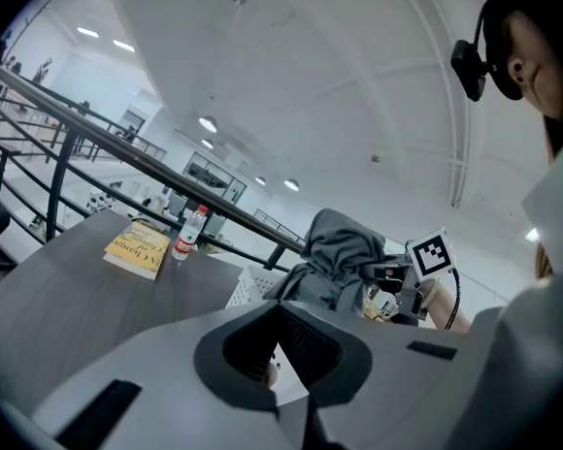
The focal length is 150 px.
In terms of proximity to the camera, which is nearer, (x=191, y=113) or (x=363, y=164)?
(x=363, y=164)

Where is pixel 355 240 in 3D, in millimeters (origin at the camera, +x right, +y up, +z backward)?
(140, -28, -261)

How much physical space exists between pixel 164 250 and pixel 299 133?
414.2 cm

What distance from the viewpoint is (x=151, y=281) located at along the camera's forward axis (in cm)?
31.1

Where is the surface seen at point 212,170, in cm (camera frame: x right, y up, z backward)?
(-295.3, 237.0, -573.9)

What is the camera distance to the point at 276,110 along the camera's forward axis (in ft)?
10.330

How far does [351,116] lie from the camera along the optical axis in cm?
240.7

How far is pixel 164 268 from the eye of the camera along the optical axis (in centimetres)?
39.3

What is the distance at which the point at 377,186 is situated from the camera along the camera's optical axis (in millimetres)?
3645

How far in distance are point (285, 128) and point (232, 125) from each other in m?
1.993

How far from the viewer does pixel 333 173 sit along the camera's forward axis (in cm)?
425.6

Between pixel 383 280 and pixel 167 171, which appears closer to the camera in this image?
pixel 383 280

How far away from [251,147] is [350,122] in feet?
12.274

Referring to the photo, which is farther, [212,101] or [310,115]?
[212,101]

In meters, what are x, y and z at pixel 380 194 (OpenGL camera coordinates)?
(2.781, 0.874, -3.704)

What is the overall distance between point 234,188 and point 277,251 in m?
5.946

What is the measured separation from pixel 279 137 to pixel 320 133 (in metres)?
1.387

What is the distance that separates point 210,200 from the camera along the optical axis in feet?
2.194

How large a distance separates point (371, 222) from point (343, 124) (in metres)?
2.815

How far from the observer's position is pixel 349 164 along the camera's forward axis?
3587mm

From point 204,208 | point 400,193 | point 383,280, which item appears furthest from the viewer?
point 400,193

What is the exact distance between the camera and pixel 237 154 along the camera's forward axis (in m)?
5.735

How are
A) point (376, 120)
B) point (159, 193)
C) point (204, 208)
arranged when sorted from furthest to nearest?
point (159, 193) → point (376, 120) → point (204, 208)
